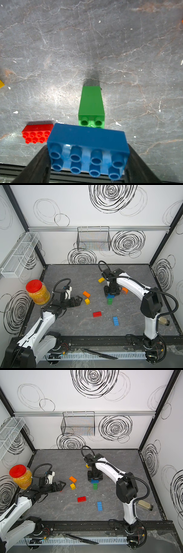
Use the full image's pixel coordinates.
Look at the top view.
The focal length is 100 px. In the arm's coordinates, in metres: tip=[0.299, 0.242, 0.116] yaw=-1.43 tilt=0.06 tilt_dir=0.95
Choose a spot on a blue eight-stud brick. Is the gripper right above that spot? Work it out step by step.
Blue eight-stud brick: pixel (88, 142)
Going straight down, the gripper lands at: (87, 149)
Offset right in the image: about 0.001 m
Offset up in the image: about 0.019 m
Image right, in the arm's axes = (cos(yaw), sin(yaw)) = (cos(-1.43), sin(-1.43)) = (0.140, -0.990)
Image up, in the arm's axes = (-sin(yaw), cos(yaw)) = (0.990, 0.140)
Move = offset right * image right + offset up * image up = 0.001 * (0.140, -0.990) + 0.019 * (0.990, 0.140) = (0.019, 0.002) m
New position = tip + move = (0.299, 0.242) + (0.019, 0.002) = (0.318, 0.244) m
Distance to move = sqrt(0.019^2 + 0.002^2) = 0.019 m
Lined up (within 0.02 m)? 0.019 < 0.02, so yes
